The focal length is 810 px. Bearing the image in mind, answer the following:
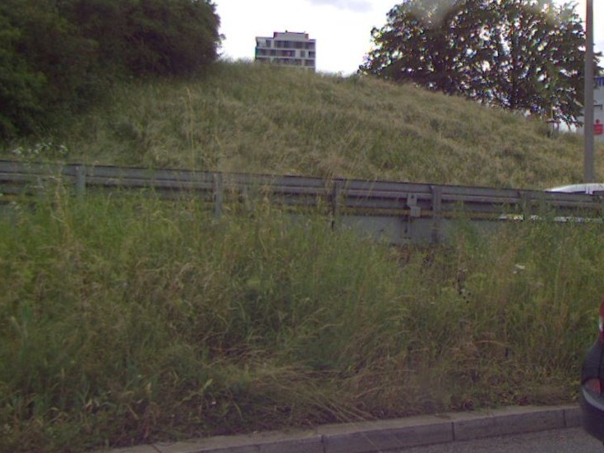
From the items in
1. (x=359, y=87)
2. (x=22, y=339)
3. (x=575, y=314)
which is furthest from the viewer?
(x=359, y=87)

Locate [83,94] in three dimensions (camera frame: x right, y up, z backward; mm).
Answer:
(-7230, 4227, -27733)

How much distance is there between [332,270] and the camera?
6.65 metres

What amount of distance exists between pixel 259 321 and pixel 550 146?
32780 mm

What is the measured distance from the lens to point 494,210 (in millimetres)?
9406

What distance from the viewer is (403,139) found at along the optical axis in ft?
99.7

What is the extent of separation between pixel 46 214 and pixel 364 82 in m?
33.2

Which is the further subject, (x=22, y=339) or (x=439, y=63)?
(x=439, y=63)

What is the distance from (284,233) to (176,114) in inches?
835

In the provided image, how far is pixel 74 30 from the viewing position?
28.0 m

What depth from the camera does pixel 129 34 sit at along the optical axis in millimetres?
32295

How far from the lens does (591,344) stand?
13.5 ft

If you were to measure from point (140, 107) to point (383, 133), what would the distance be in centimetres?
917

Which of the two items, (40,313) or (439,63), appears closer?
(40,313)

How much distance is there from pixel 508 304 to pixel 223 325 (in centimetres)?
246

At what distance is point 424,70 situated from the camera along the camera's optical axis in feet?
164

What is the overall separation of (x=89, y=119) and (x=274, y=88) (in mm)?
9992

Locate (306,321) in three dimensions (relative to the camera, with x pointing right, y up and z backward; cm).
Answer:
(4, -71, -624)

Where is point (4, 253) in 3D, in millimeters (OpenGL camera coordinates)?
(-2244, -194, -6365)

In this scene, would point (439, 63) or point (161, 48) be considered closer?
point (161, 48)

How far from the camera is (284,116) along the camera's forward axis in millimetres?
29893

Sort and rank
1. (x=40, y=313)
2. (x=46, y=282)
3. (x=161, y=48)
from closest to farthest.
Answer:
(x=40, y=313) < (x=46, y=282) < (x=161, y=48)

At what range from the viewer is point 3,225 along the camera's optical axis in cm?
660
